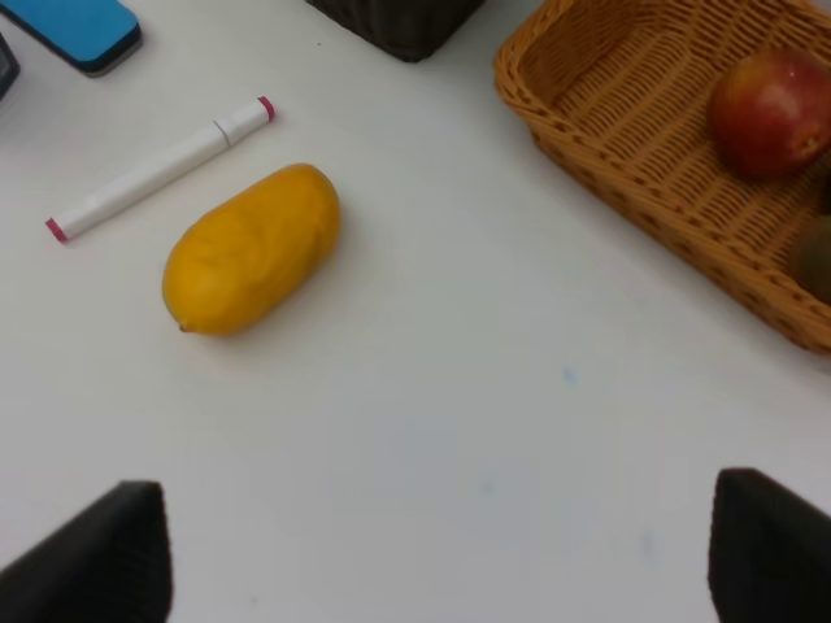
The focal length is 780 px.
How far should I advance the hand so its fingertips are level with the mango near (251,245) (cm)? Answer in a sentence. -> The gripper's remaining advance to be level with the mango near (251,245) is 29.3 cm.
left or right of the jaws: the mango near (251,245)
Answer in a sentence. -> To grasp the mango near (251,245), the jaws have to slide left.
